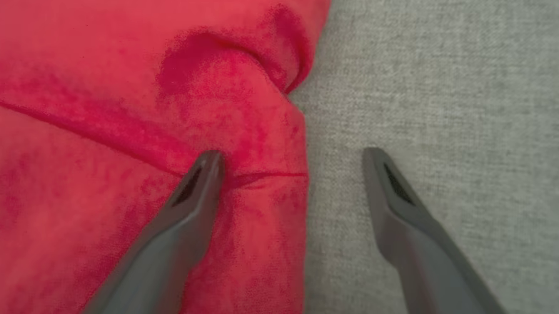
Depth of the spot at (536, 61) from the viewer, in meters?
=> 0.096 m
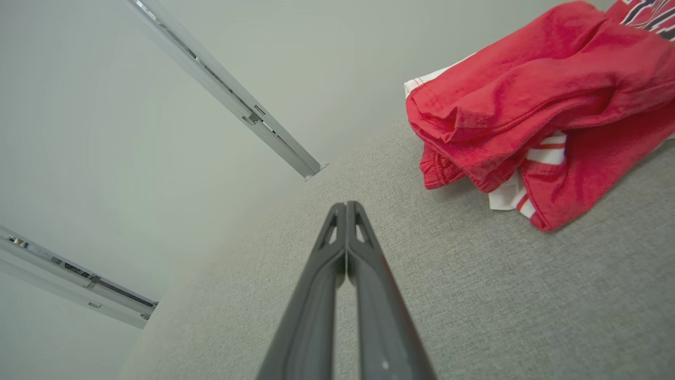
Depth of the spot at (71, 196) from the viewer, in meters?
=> 0.851 m
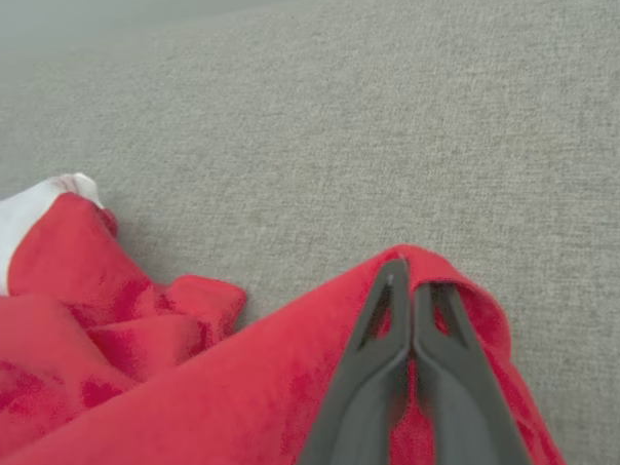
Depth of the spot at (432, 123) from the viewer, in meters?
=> 0.187 m
